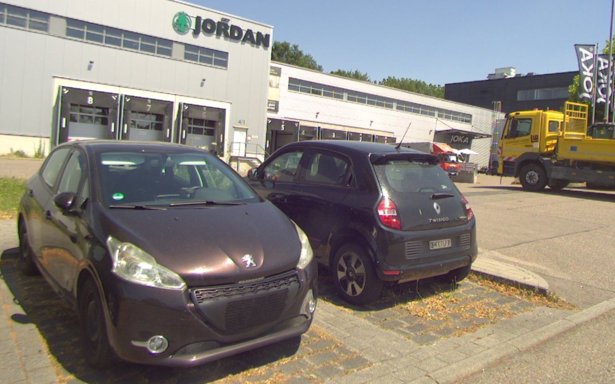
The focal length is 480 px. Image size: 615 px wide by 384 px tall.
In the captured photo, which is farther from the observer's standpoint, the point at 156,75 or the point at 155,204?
the point at 156,75

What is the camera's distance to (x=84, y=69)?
29791 millimetres

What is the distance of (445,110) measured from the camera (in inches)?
2341

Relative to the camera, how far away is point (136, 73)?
31671 mm

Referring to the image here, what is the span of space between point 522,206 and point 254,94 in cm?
2775

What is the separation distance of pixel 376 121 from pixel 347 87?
5.27 m

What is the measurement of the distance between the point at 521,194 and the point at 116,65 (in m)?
26.2

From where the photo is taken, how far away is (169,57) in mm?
32817

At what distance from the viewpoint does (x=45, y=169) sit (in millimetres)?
4973

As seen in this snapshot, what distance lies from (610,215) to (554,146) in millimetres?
5832

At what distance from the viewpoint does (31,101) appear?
92.8ft

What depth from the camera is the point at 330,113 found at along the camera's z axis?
4818 centimetres

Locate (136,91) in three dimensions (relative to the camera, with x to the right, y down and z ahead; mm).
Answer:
(-11320, -6428, 31732)

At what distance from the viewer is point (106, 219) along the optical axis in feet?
11.0

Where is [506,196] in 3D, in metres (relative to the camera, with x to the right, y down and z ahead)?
(5.79, 0.11, 13.92)

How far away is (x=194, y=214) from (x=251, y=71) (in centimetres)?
3453

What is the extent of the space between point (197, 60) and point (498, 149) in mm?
23668

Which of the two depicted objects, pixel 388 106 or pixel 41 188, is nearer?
pixel 41 188

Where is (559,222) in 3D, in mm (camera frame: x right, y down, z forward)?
(5155, 589, 9810)

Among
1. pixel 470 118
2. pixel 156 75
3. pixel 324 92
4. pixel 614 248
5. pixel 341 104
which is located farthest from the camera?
pixel 470 118

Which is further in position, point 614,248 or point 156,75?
point 156,75

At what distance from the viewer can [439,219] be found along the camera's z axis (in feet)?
15.9

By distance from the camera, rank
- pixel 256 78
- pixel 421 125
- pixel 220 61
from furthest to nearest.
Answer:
pixel 421 125
pixel 220 61
pixel 256 78
